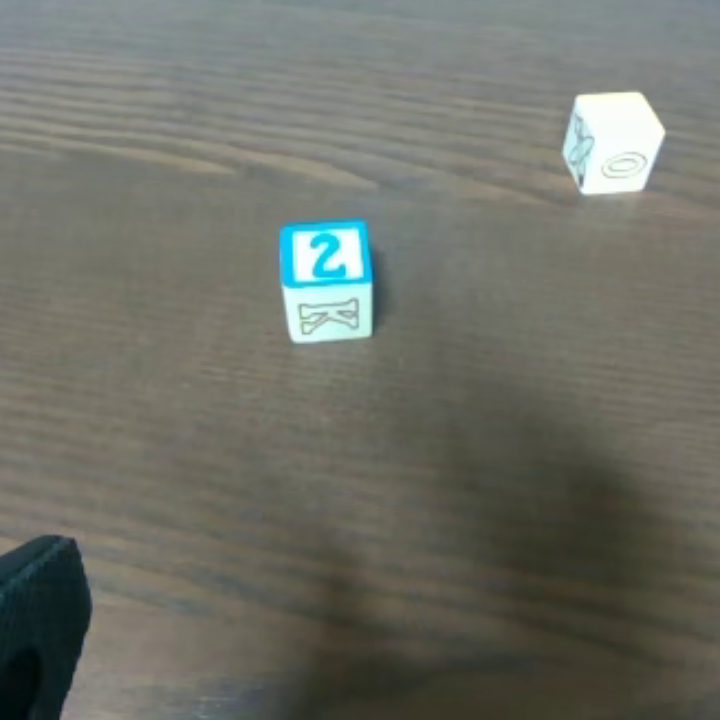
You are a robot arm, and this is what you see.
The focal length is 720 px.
1. Along the gripper's forward direction, how far do the fingertips have left to the block at pixel (615,133), in mm?
Around 224 millimetres
2. By how much, and which way, is the block at pixel (615,133) off to the side of the gripper, in mm?
84 millimetres right
3. Determine the vertical component, in the gripper camera image, of the block at pixel (615,133)'s offset from the gripper's pointing line. Report lengths in mm.
15 millimetres up
